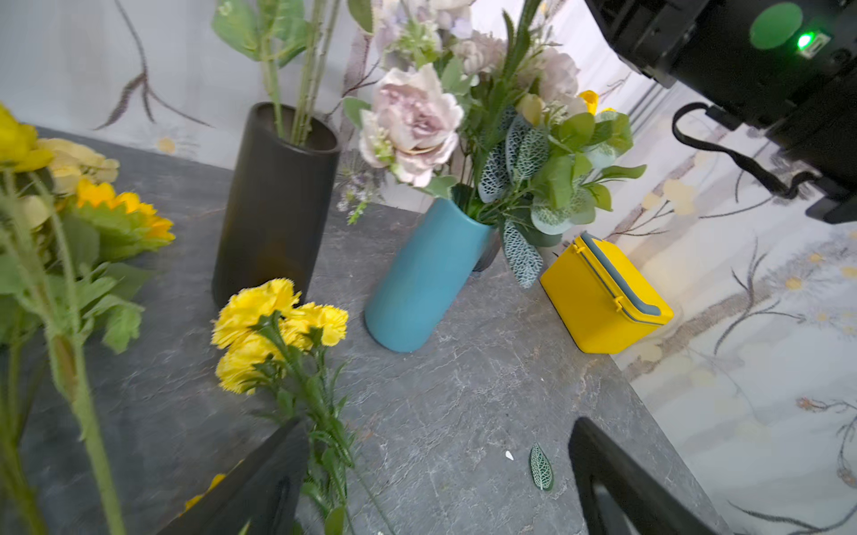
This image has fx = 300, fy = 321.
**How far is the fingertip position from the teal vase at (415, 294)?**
249 millimetres

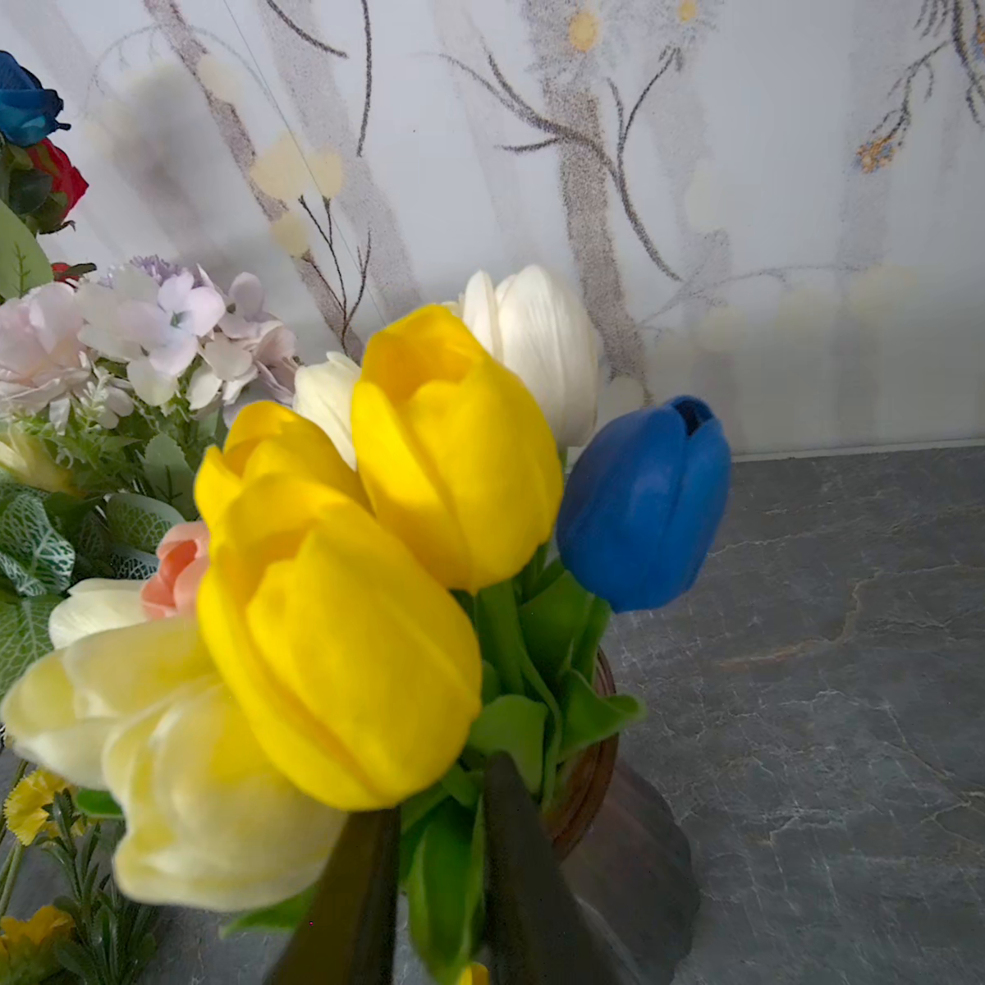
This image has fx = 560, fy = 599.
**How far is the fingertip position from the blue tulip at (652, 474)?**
66 millimetres

